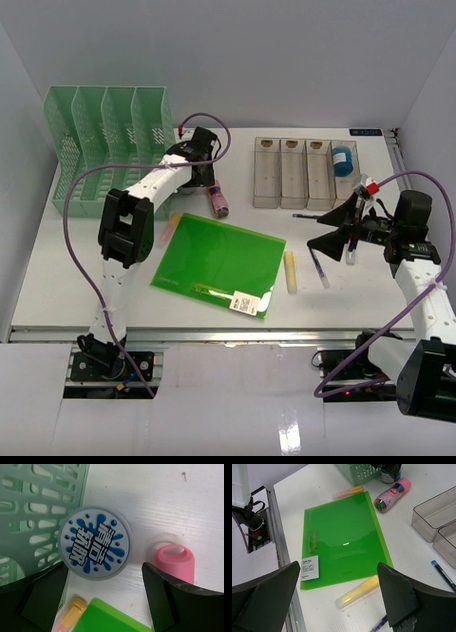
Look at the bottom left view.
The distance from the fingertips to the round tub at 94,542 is 44 mm.
